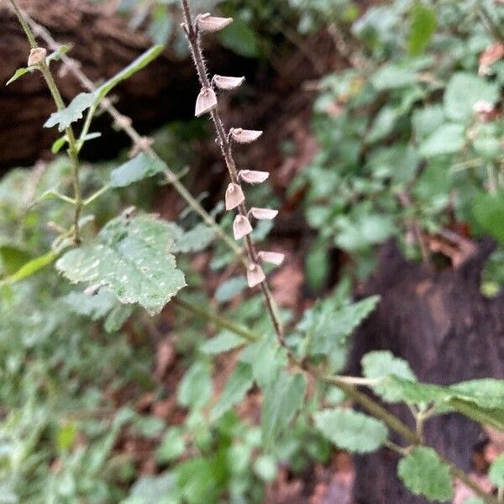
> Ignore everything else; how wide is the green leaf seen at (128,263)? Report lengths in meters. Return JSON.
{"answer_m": 0.027}
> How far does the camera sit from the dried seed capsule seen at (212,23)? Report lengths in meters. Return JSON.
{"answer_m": 0.168}
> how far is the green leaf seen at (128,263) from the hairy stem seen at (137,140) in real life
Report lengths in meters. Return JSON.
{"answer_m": 0.063}
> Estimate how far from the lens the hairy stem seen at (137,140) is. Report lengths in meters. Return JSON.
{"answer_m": 0.234}
